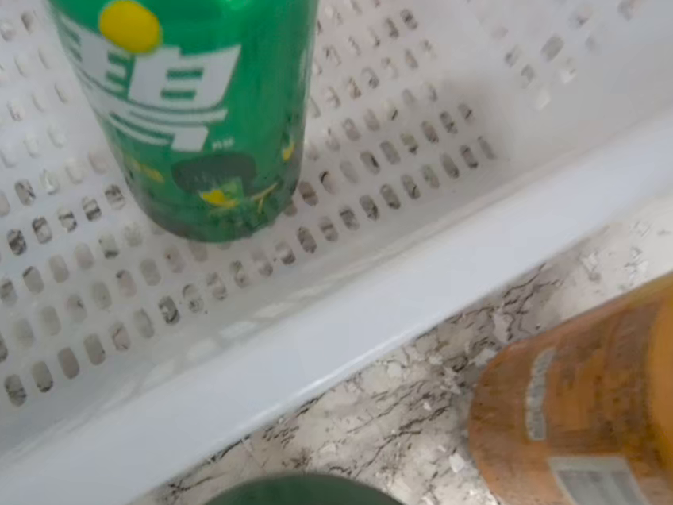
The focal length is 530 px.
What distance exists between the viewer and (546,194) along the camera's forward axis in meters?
0.107

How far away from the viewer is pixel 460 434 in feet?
0.639

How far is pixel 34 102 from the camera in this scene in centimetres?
20.2

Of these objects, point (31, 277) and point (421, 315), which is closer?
point (421, 315)

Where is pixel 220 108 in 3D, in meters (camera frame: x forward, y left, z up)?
(0.124, 0.026, 0.029)

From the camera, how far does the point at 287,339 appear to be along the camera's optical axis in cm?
9.0

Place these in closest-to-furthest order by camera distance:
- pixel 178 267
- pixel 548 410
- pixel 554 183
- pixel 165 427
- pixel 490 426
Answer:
pixel 165 427
pixel 554 183
pixel 548 410
pixel 490 426
pixel 178 267

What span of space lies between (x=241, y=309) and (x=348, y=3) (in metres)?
0.133

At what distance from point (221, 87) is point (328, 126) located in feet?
0.339

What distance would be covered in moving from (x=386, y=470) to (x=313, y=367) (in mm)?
114

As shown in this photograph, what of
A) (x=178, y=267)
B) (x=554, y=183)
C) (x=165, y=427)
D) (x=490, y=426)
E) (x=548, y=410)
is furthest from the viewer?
(x=178, y=267)

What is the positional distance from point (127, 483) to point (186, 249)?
0.122m

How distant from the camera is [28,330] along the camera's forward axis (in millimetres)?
175

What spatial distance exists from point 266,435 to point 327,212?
0.081 m

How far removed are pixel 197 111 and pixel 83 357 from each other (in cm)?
9.9

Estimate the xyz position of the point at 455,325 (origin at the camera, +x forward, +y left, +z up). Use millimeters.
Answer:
(208, -45, -28)

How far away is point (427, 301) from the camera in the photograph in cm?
9.7

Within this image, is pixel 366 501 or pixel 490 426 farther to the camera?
pixel 490 426

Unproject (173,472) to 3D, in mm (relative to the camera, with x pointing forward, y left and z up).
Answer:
(81, 26, -33)

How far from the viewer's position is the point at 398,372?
0.651 ft

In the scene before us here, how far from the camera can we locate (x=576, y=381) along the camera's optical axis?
131 millimetres

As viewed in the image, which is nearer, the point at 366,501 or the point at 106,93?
the point at 366,501

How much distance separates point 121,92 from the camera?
0.384 ft
